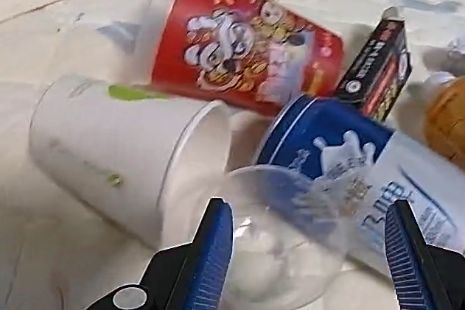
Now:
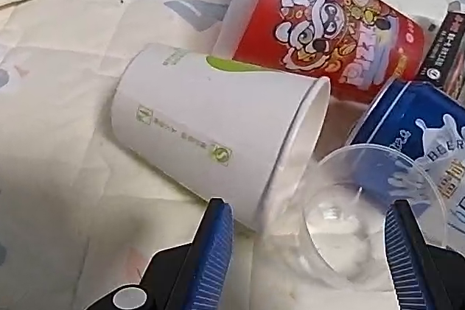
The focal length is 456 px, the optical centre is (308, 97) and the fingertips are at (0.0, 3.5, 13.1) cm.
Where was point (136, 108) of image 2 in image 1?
[47, 138]
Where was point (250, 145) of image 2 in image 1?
[139, 172]
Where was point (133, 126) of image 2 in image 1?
[47, 154]
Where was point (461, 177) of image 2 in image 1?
[363, 196]
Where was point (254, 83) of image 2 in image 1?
[146, 111]
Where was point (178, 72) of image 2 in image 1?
[81, 103]
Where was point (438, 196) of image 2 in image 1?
[341, 215]
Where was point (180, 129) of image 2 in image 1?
[82, 158]
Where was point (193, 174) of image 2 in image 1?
[100, 198]
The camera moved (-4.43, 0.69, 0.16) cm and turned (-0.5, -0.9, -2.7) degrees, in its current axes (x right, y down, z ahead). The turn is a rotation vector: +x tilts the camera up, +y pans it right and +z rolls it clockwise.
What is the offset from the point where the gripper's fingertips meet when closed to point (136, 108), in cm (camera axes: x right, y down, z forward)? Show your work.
Same point in image 1: (47, 138)
Lens distortion: too large to triangulate
Depth by eye ≈ 18.5 cm
Right of the camera ≈ -7.4 cm
Down from the camera ≈ 0.5 cm
From the fingertips = (right, down, depth) − fingertips = (-7.4, 0.5, 18.5) − (0.0, 3.5, 13.1) = (-7.4, -3.0, 5.4) cm
Would the fingertips close on that exact spot? no
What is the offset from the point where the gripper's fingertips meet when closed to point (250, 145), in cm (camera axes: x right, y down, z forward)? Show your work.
Same point in image 1: (139, 172)
Lens distortion: too large to triangulate
Depth by eye ≈ 17.3 cm
Right of the camera = (x − centre x) × depth / focal length = (250 − 308) × 17.3 / 456 = -2.2 cm
Down from the camera = (y − centre y) × depth / focal length = (145 − 97) × 17.3 / 456 = 1.8 cm
From the fingertips = (right, down, depth) − fingertips = (-2.2, 1.8, 17.3) − (0.0, 3.5, 13.1) = (-2.2, -1.7, 4.2) cm
Would the fingertips close on that exact spot? no
